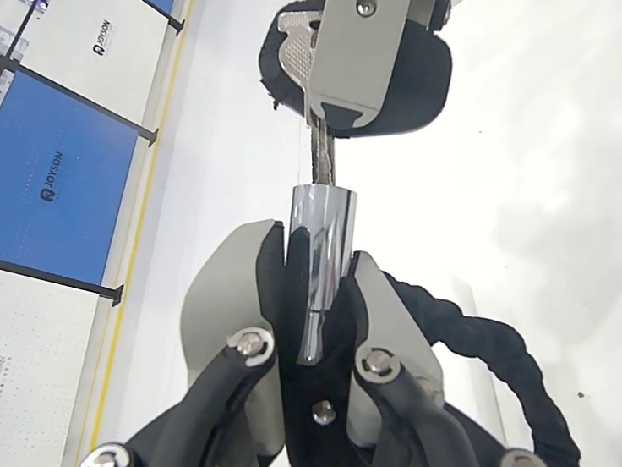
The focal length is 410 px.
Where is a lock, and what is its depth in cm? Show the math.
Pixel: (323, 262)
Endpoints: (309, 364), (325, 183)
Size in pixels = √((325 - 309)² + (364 - 183)²) = 182 px
Actual size ≈ 4.9 cm
Depth = focal length · actual size / size in pixels = 410 · 4.9 / 182 = 11.0 cm
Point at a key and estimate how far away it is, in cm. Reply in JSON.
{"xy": [323, 158], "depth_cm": 11.4}
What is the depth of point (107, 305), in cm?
293.0
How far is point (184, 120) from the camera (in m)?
3.053
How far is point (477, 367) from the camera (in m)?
0.369
